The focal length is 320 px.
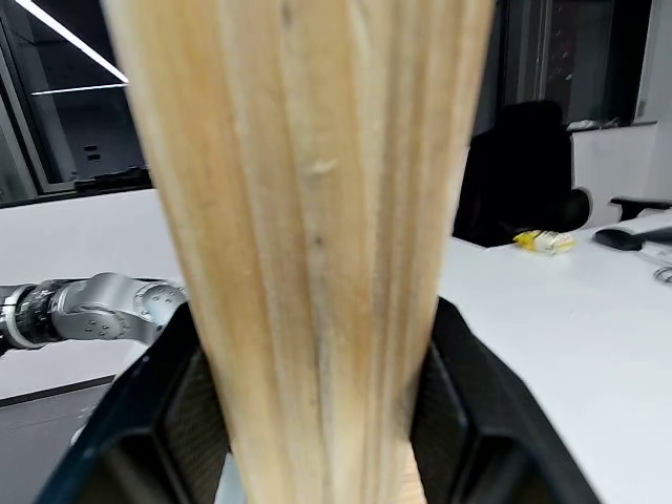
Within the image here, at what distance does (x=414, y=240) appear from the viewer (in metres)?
0.055

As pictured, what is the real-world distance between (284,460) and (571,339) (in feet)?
1.582

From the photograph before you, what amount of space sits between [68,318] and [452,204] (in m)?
0.384

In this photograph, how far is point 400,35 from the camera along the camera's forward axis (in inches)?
1.64

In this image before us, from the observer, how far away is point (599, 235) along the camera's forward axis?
2.403ft

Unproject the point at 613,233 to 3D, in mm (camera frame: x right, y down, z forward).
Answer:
(640, -82, 709)

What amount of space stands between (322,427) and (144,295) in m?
0.311

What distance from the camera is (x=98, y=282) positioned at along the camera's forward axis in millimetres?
327

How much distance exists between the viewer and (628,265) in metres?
0.612

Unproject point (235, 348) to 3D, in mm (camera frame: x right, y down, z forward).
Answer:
(-18, 15, 62)

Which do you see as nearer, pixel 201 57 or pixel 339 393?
pixel 201 57

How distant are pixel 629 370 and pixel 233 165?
0.487 m

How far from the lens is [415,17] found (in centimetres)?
4.1

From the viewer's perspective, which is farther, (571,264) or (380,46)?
(571,264)

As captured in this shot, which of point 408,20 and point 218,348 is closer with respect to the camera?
point 408,20

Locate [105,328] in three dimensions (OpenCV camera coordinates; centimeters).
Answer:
(-22.0, 5.7, 31.8)

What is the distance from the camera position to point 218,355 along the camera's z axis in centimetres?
6.3

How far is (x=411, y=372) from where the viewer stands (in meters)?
0.066

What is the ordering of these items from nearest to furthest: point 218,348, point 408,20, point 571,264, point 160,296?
point 408,20 < point 218,348 < point 160,296 < point 571,264

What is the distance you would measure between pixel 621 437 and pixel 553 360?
0.373 feet

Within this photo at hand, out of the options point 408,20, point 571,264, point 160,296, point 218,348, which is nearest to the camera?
point 408,20

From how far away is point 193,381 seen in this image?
2.37 inches

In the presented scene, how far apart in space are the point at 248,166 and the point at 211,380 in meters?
0.044
